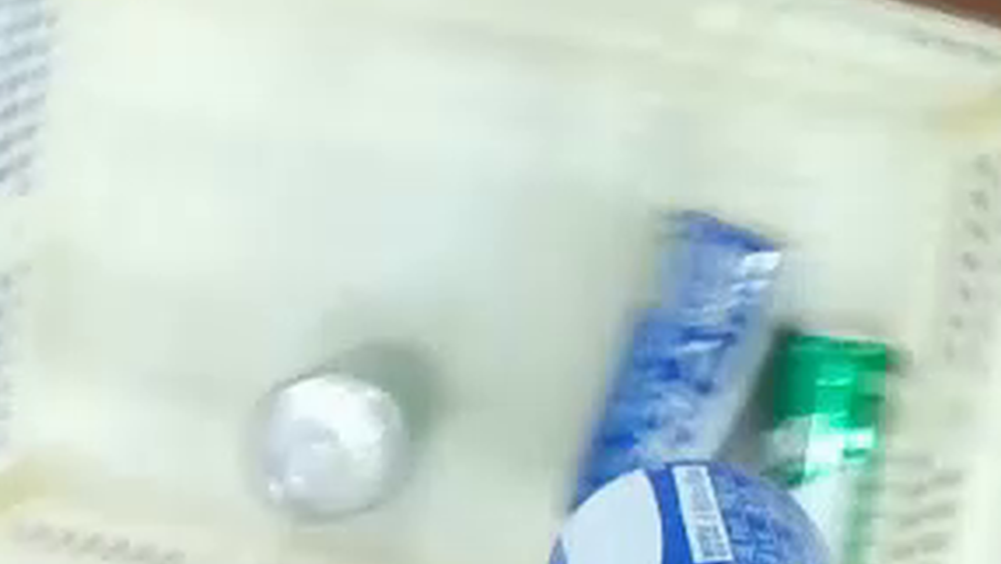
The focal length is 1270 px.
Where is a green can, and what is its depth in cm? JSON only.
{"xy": [827, 383], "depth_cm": 50.0}
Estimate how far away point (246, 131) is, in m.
0.503
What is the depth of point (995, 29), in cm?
32.6
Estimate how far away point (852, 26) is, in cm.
37.5
